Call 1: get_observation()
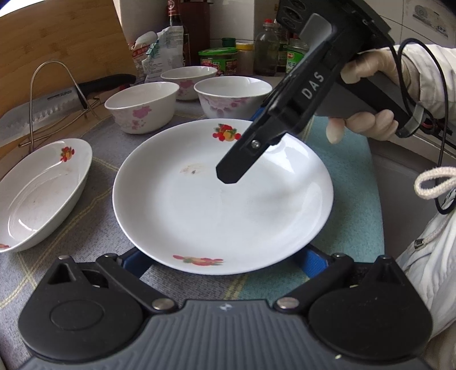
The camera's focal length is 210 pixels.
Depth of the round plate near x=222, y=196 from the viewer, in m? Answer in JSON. {"estimate_m": 0.187}
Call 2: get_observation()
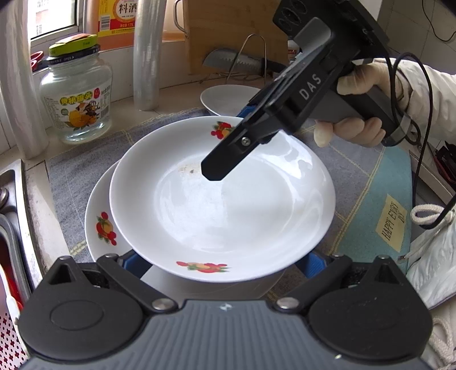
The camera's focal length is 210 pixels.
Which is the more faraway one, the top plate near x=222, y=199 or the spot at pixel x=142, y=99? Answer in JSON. {"estimate": "spot at pixel x=142, y=99"}
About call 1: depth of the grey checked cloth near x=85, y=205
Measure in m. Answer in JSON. {"estimate_m": 0.182}
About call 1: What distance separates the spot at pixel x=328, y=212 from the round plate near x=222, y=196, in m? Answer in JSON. {"estimate_m": 0.093}
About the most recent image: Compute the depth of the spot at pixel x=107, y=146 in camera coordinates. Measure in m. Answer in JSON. {"estimate_m": 0.251}
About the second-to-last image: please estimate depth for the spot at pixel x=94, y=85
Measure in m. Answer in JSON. {"estimate_m": 0.284}
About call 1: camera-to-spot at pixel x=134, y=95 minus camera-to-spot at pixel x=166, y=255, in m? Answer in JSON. {"estimate_m": 0.178}
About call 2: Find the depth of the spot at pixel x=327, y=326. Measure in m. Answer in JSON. {"estimate_m": 0.046}
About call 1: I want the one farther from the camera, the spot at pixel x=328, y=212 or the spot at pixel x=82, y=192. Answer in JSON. {"estimate": "spot at pixel x=82, y=192"}
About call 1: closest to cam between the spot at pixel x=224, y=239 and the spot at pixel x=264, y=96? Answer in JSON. {"estimate": "spot at pixel x=224, y=239"}
